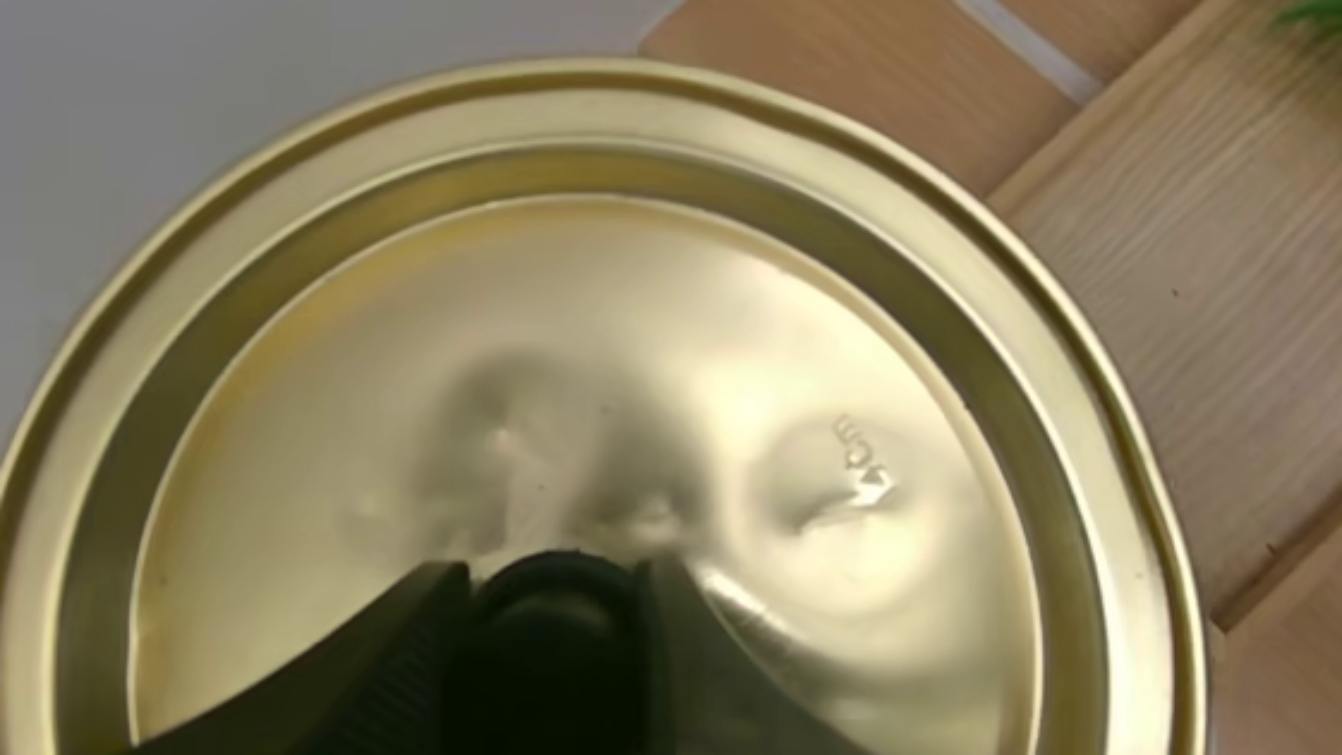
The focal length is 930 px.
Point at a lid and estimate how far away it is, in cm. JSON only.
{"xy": [624, 312], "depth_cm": 13.9}
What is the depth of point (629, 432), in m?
0.139
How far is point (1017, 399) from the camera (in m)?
0.132
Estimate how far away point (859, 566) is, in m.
0.136
